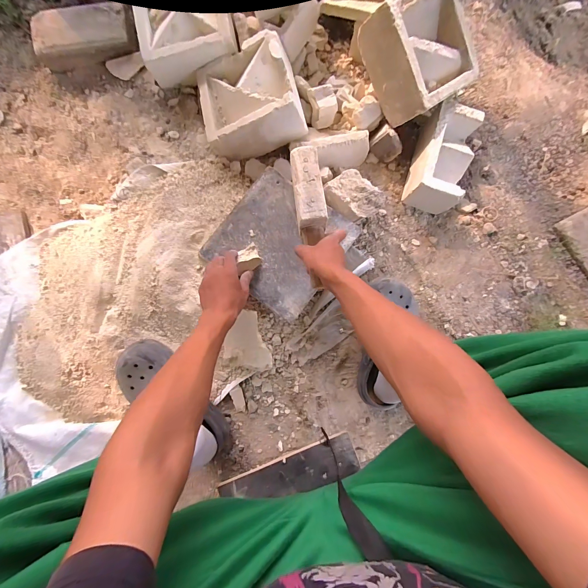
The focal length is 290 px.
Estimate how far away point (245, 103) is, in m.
0.601
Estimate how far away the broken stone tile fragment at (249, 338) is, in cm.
59.2
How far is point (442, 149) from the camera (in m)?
0.619
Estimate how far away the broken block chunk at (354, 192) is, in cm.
61.1
